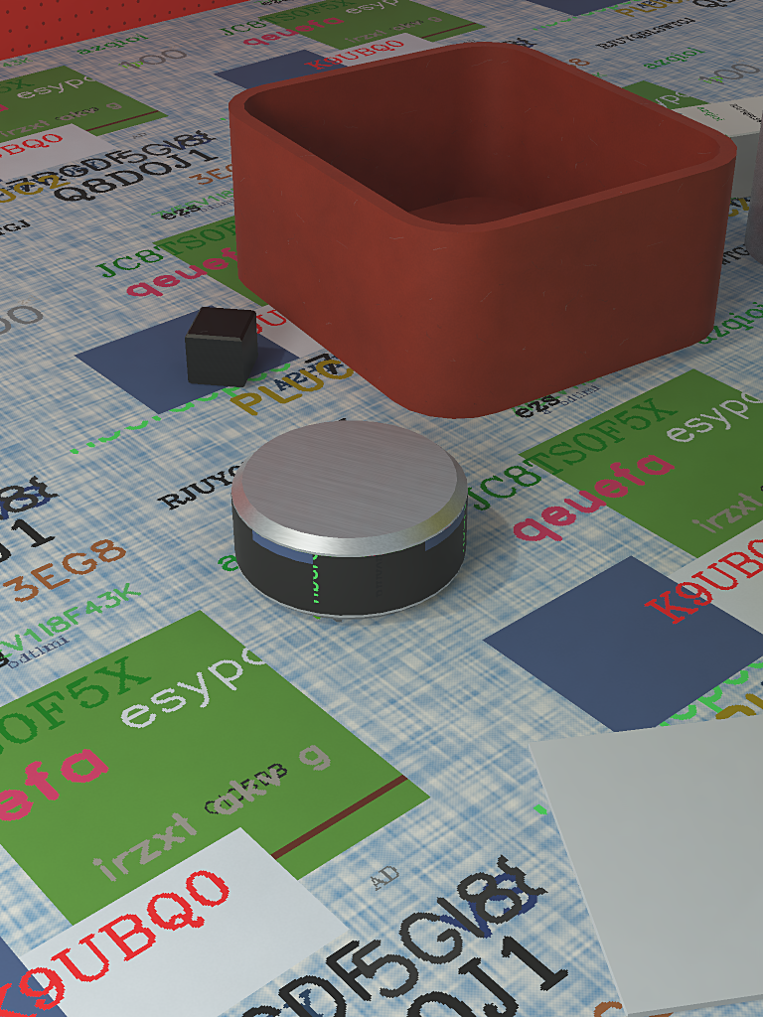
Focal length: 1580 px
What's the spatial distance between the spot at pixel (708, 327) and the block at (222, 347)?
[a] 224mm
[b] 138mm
[a]
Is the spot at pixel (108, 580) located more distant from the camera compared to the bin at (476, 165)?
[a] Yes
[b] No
[b]
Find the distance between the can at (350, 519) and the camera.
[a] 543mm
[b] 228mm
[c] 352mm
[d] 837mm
[a]
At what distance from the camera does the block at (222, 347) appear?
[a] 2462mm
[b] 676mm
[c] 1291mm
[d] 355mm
[b]
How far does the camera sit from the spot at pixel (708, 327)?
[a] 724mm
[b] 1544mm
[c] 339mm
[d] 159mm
[a]
